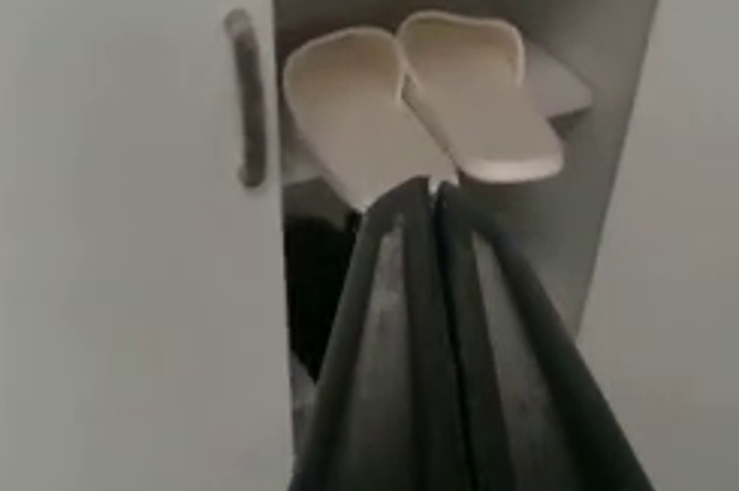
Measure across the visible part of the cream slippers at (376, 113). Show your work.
Physical size ≈ 16.3 cm
Opposite edges: (296, 127), (525, 89)
Apparent size = √((525 − 296)² + (127 − 89)²) = 232 px
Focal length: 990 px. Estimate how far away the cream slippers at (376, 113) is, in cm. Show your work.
Distance from the camera = focal length × physical size / apparent size = 990 × 16.3 / 232 = 69.6 cm
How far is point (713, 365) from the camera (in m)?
0.753
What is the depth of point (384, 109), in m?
0.659
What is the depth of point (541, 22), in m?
0.764
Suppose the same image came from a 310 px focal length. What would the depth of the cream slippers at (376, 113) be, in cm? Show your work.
Distance from the camera = focal length × physical size / apparent size = 310 × 16.3 / 232 = 21.8 cm
